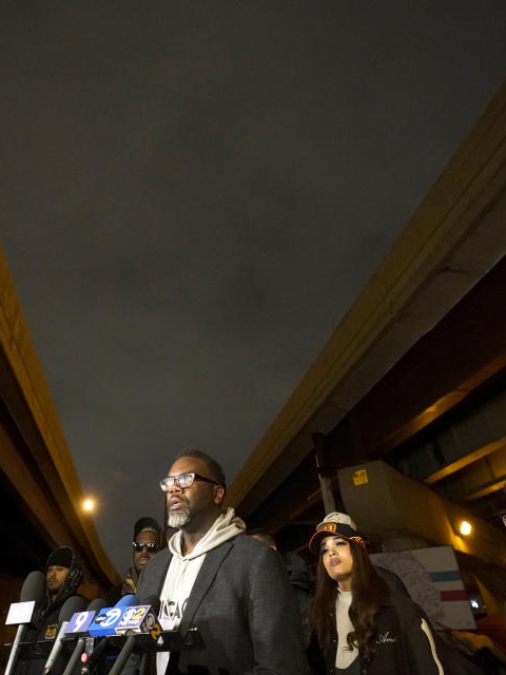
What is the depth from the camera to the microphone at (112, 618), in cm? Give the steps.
Opposite edges: (127, 594), (96, 637)
Physical size across the view ≈ 19.6 cm
Size in pixels = sqrt((127 - 96)^2 + (637 - 594)^2) = 53 px
Focal length ≈ 440 px
Depth = focal length * physical size / size in pixels = 440 * 19.6 / 53 = 162.7 cm
